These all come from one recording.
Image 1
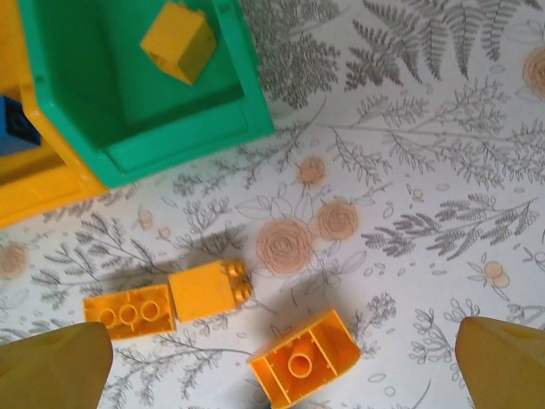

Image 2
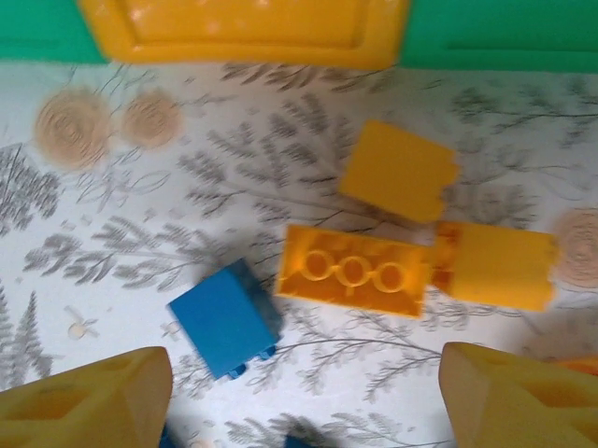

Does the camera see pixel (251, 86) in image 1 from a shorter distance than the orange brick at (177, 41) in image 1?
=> yes
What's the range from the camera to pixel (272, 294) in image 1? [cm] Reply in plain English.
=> It's 24.2 centimeters away.
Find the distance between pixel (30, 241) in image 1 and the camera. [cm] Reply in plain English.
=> Roughly 28.0 centimeters from the viewpoint.
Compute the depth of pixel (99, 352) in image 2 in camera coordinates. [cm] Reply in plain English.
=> Pixel (99, 352) in image 2 sits about 18.8 centimeters away.
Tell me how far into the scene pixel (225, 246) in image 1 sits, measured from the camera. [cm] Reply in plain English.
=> About 25.2 centimeters.
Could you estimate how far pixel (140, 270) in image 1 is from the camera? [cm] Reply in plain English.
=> Looks like 26.1 centimeters.
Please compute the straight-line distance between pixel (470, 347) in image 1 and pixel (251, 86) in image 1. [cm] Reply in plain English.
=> Somewhere around 16.8 centimeters.
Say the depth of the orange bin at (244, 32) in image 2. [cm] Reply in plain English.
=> It's roughly 14.2 centimeters from the lens.
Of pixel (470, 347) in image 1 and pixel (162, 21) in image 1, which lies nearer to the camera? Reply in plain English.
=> Pixel (470, 347) in image 1 is the nearer one.
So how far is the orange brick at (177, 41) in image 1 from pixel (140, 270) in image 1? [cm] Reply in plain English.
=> Looks like 16.6 centimeters.
